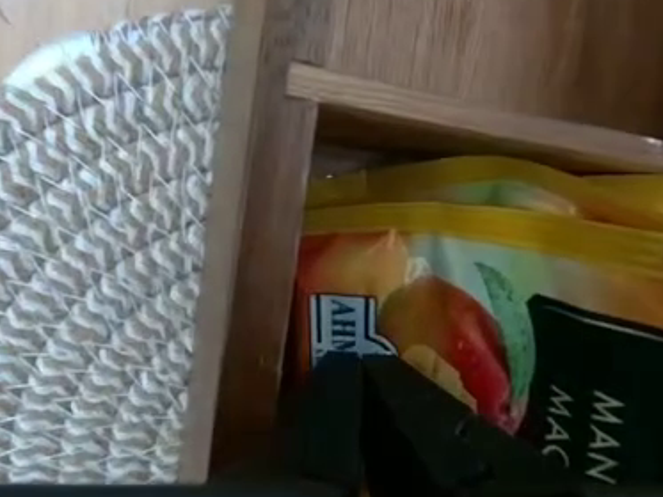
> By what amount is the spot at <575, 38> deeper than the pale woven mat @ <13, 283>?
approx. 2.3 cm
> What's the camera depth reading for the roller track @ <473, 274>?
I'd need a view that shows the roller track, and this one doesn't.
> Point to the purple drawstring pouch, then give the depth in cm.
I can't answer that: there isn't a purple drawstring pouch in the photo.
